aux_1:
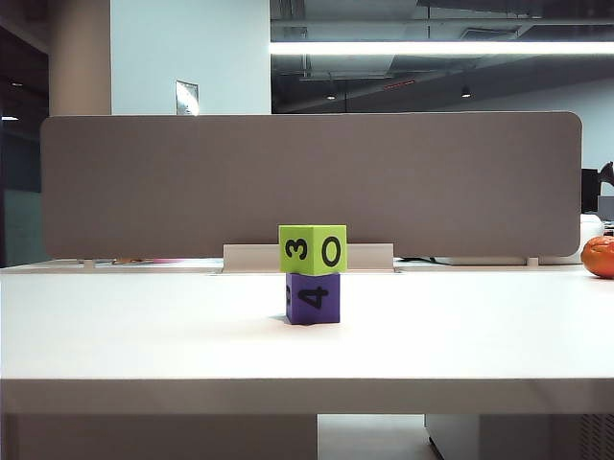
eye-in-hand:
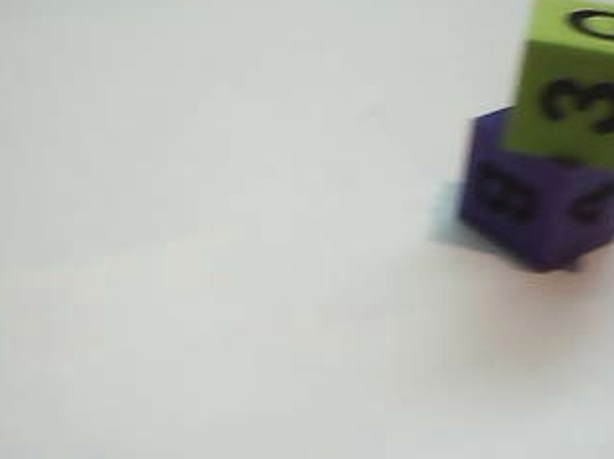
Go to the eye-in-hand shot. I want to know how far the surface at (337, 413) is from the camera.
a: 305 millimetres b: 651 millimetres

a

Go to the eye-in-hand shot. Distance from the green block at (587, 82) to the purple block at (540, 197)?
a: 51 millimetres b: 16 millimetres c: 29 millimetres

a

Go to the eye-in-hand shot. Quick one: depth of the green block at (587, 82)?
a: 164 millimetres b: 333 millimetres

b

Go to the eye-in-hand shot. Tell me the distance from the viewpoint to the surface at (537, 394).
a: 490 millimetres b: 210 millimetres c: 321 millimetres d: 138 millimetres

c

